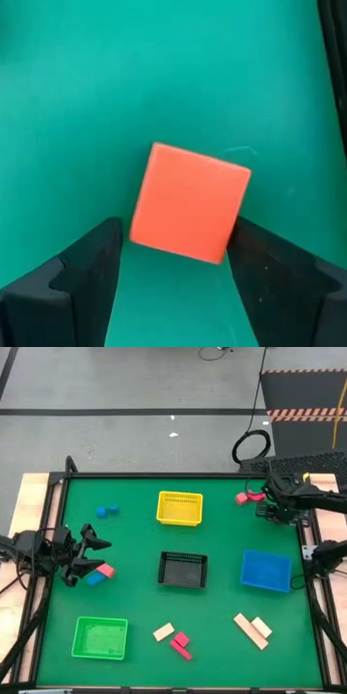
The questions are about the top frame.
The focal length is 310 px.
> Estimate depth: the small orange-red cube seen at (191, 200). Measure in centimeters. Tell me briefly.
8.9 cm.
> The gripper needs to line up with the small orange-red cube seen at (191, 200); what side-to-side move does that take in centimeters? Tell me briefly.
Estimate: 0.4 cm right.
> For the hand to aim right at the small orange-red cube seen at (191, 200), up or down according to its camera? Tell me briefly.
The answer is up.
